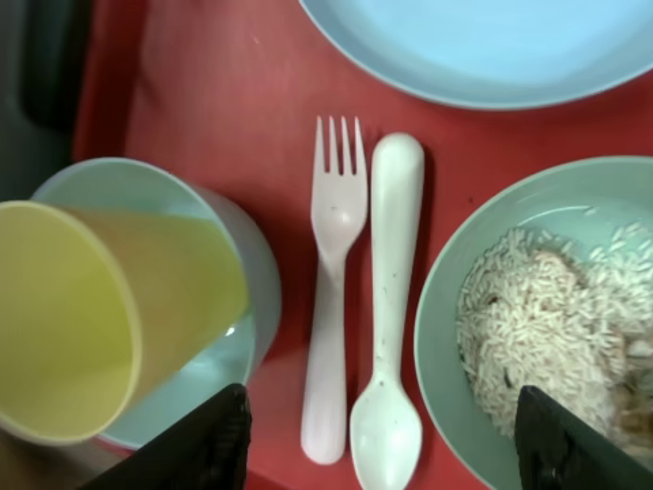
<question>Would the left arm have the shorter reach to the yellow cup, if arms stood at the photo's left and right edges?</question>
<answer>yes</answer>
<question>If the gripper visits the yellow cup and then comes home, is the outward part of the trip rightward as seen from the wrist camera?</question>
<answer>no</answer>
